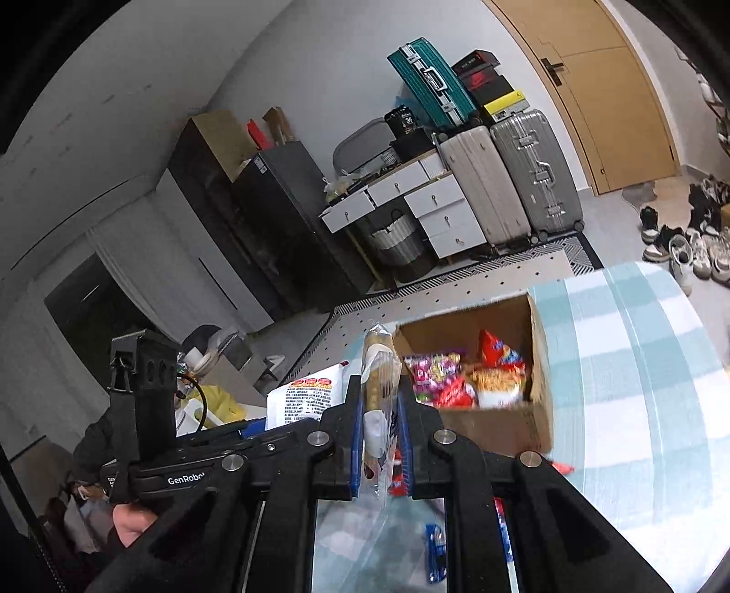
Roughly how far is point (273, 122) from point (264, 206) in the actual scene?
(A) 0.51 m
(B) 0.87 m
B
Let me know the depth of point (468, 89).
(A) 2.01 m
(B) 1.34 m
B
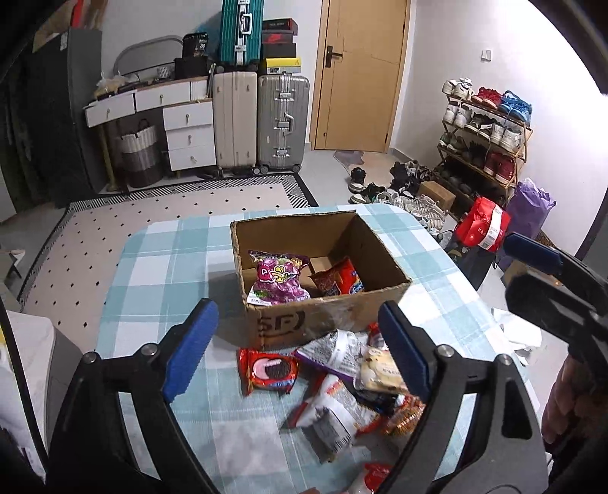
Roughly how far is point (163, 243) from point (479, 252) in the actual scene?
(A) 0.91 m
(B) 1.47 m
B
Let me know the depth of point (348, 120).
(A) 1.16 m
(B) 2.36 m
B
